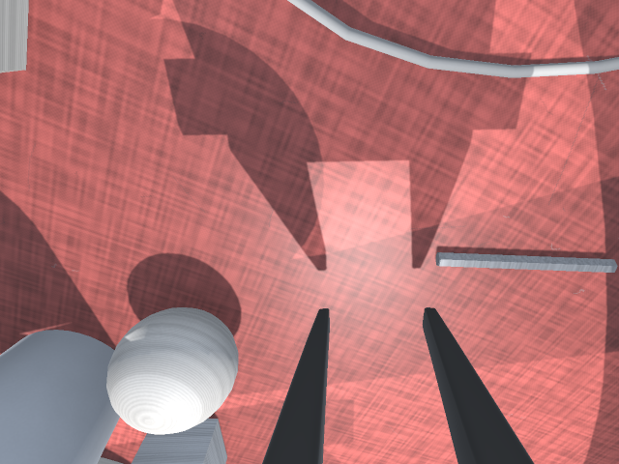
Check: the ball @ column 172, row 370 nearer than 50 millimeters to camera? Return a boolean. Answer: false
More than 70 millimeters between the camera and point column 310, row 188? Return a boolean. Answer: true
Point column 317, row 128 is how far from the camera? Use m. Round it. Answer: approx. 0.11 meters
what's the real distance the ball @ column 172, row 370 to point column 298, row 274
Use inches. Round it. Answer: approx. 2 inches
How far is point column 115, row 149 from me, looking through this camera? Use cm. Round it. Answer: approx. 12 centimeters
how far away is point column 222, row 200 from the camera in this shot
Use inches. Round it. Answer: approx. 5 inches
